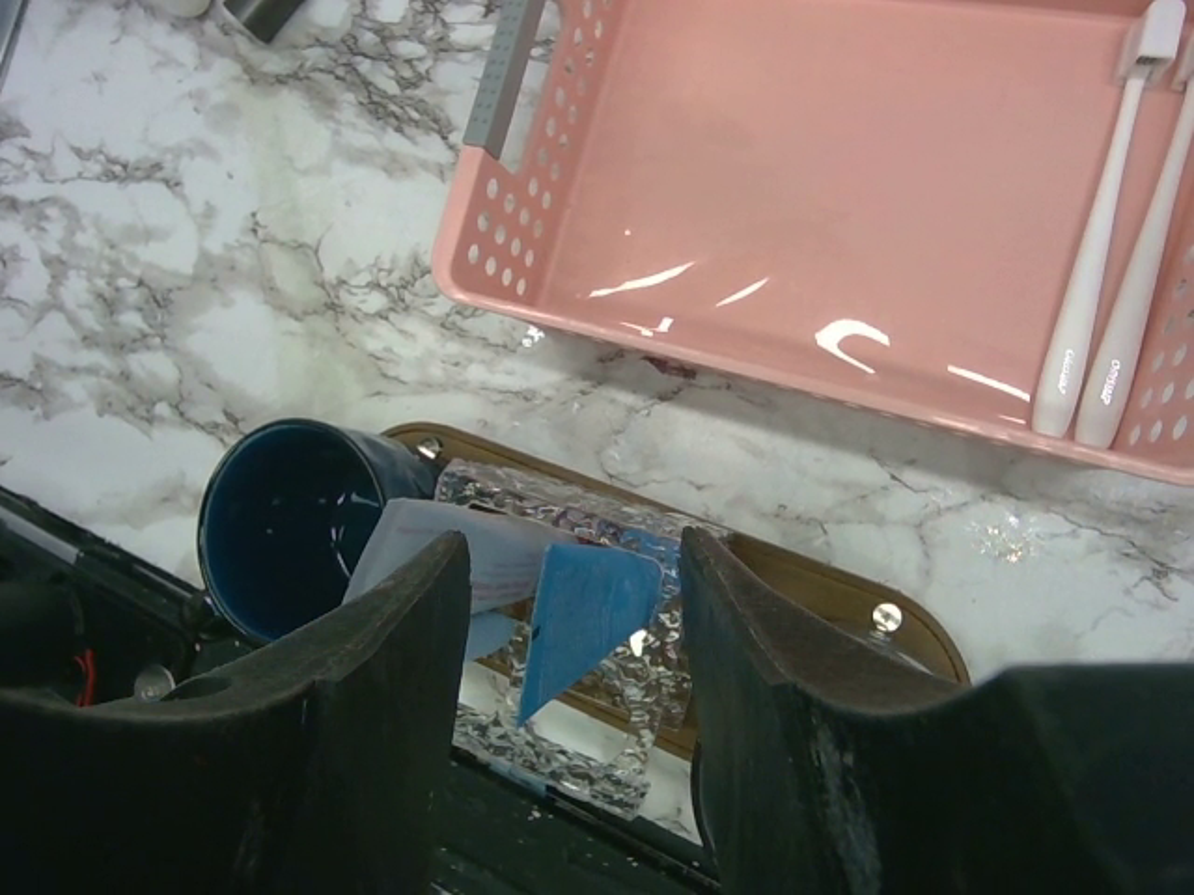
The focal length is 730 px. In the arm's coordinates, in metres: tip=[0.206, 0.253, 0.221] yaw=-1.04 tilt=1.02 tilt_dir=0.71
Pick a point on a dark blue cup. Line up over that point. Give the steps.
Dark blue cup: pixel (301, 489)
Where the gripper would land: (718, 545)
Offset right in the image ~ -0.177 m
Offset up in the image ~ 0.028 m
Image right, in the arm's axes = (cos(yaw), sin(yaw)) = (cos(-1.04), sin(-1.04)) = (0.506, -0.862)
Image up, in the arm's axes = (-sin(yaw), cos(yaw)) = (0.862, 0.506)
Move = offset right * image right + offset up * image up = -0.177 * (0.506, -0.862) + 0.028 * (0.862, 0.506) = (-0.065, 0.167) m
Goal = tip + move = (0.206, 0.253) + (-0.065, 0.167) = (0.141, 0.420) m
Length of the move = sqrt((-0.065)**2 + 0.167**2) = 0.179 m
Lined up before moving (within 0.02 m)? 0.179 >= 0.02, so no
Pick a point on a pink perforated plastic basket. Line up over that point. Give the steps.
Pink perforated plastic basket: pixel (823, 196)
Where the gripper would land: (718, 545)
Offset right in the image ~ 0.057 m
Offset up in the image ~ 0.162 m
Image right, in the arm's axes = (cos(yaw), sin(yaw)) = (cos(-1.04), sin(-1.04)) = (0.506, -0.862)
Image up, in the arm's axes = (-sin(yaw), cos(yaw)) = (0.862, 0.506)
Move = offset right * image right + offset up * image up = 0.057 * (0.506, -0.862) + 0.162 * (0.862, 0.506) = (0.168, 0.033) m
Goal = tip + move = (0.206, 0.253) + (0.168, 0.033) = (0.374, 0.286) m
Length of the move = sqrt(0.168**2 + 0.033**2) = 0.171 m
Lined up before moving (within 0.02 m)? 0.171 >= 0.02, so no
